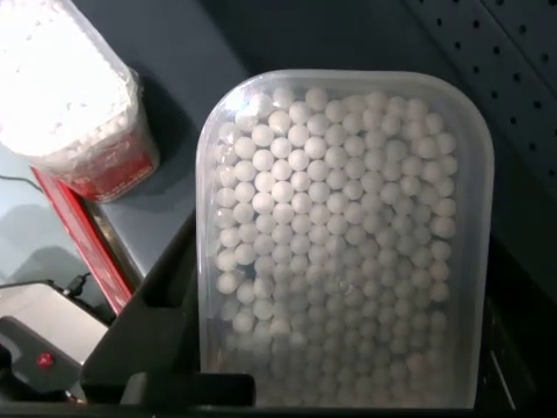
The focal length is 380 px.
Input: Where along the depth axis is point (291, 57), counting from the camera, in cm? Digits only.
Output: 29.1
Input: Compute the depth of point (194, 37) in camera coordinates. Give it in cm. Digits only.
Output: 28.3
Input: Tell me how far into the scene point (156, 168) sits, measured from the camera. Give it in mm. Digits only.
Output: 251
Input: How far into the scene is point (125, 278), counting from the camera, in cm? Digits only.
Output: 23.7
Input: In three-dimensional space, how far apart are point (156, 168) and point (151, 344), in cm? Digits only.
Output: 19.0
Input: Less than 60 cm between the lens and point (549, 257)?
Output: yes
